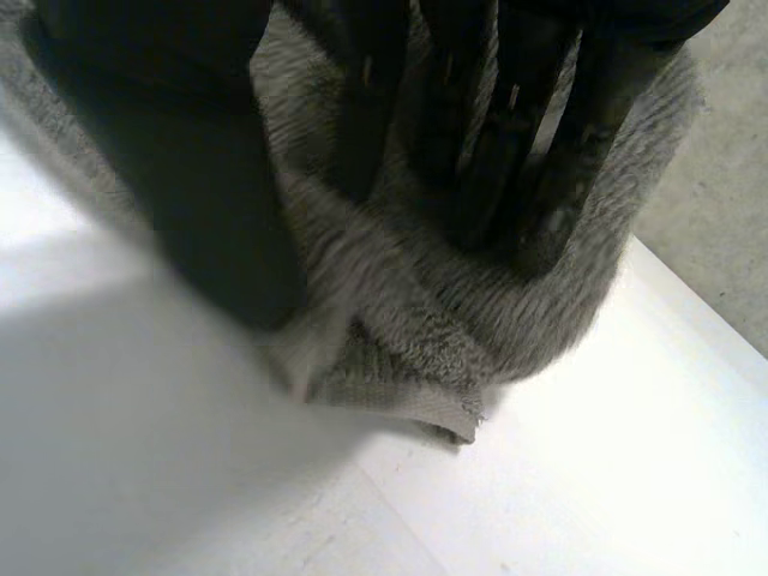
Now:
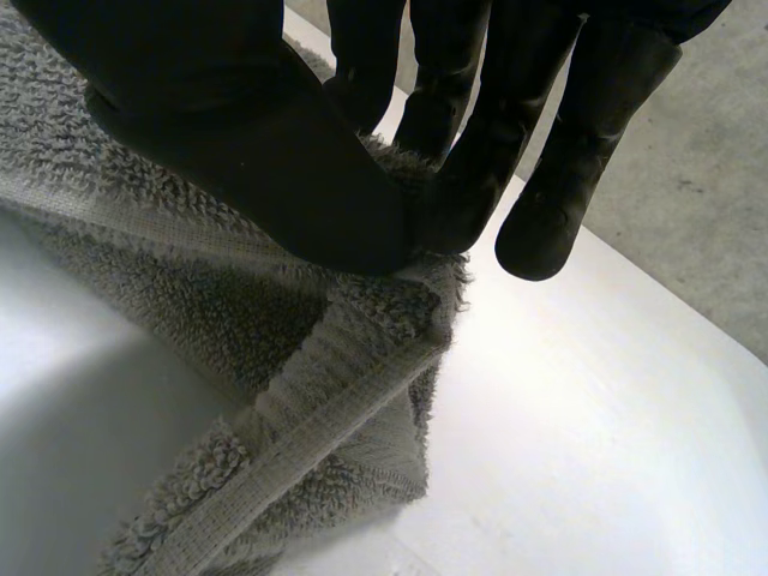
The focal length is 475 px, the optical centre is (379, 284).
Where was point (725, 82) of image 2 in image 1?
out of view
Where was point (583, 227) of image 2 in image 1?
[681, 280]
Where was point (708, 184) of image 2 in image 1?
out of view
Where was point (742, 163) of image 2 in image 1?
out of view
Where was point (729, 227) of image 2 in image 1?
out of view
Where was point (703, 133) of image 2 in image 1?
out of view
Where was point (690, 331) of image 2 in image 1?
out of view
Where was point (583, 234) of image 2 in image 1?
[681, 288]
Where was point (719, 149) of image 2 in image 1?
out of view
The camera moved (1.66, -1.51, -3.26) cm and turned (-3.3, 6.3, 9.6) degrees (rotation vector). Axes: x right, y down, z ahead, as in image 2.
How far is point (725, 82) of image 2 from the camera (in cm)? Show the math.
Match in image 1: out of view, so can't triangulate
Depth ≈ 49.9 cm
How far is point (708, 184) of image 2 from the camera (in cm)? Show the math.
Match in image 1: out of view, so can't triangulate
Depth ≈ 53.9 cm
